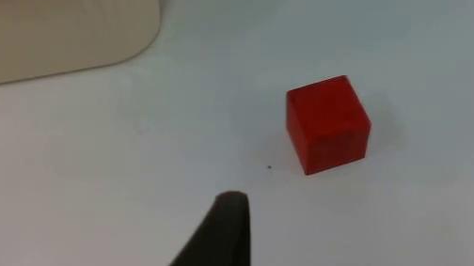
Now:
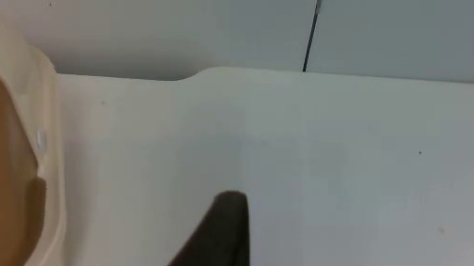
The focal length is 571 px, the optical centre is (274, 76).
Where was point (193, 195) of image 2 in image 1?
out of view
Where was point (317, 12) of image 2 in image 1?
out of view
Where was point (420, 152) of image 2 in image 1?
out of view
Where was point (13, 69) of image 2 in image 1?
out of view
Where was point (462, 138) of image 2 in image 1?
out of view
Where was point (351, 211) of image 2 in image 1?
out of view
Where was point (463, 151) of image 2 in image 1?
out of view
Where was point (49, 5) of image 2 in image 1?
out of view
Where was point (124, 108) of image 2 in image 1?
out of view
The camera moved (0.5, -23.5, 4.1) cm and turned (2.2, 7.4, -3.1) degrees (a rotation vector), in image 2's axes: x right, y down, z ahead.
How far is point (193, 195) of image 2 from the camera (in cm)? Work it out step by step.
Match in image 1: out of view, so can't triangulate
Depth ≈ 58.3 cm
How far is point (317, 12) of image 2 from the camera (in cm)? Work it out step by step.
Match in image 1: out of view, so can't triangulate
Depth ≈ 64.6 cm
